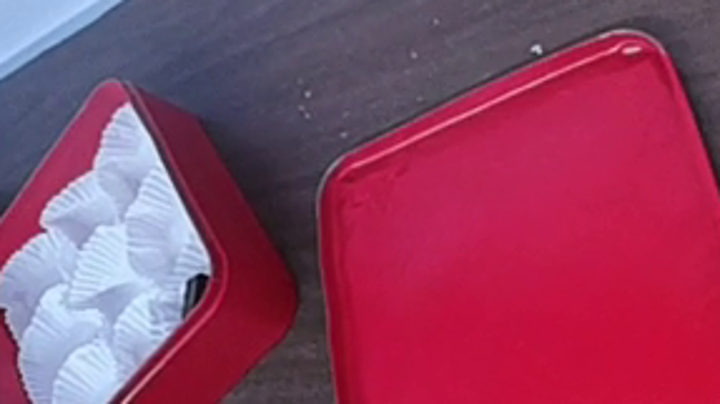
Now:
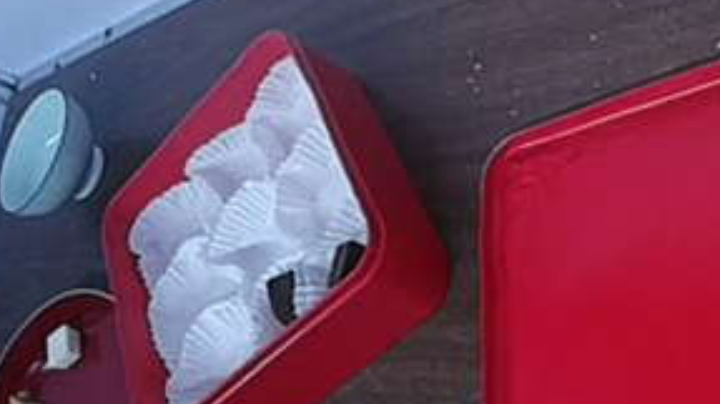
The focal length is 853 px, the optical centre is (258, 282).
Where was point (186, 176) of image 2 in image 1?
[43, 228]
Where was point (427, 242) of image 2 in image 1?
[271, 267]
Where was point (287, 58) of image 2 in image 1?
[126, 105]
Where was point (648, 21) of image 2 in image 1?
[465, 33]
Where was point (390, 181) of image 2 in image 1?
[230, 213]
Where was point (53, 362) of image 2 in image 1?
out of view
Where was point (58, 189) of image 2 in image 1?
out of view
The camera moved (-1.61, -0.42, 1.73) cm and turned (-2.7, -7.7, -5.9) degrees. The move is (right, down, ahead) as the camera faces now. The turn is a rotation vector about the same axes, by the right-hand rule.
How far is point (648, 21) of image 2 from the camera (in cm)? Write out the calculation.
In image 1: (465, 33)
Lens distortion: too large to triangulate
Depth by eye ≈ 35.7 cm
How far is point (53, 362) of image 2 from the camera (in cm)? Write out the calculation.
In image 1: out of view, so can't triangulate
Depth by eye ≈ 63.7 cm
